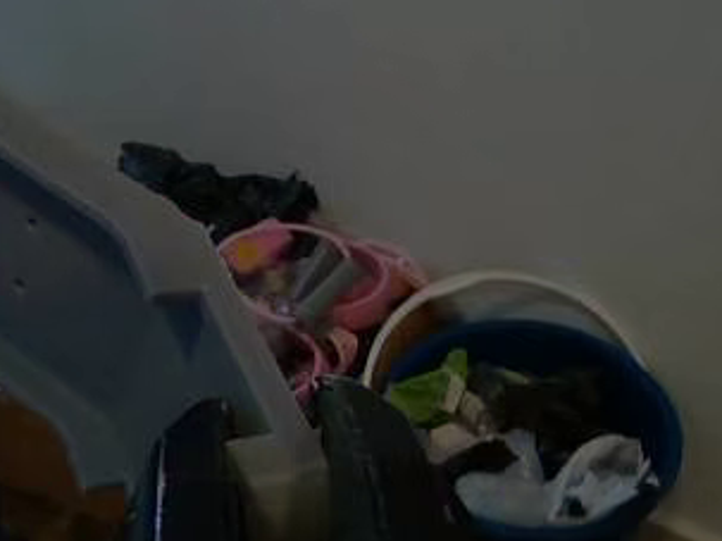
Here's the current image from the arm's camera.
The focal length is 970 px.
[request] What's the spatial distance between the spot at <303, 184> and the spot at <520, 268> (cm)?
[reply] 27.9
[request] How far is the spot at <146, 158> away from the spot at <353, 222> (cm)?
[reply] 26.5
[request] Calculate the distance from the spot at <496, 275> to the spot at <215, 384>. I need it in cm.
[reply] 90.2
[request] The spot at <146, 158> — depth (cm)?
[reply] 116.3
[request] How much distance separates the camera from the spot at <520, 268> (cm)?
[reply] 102.2
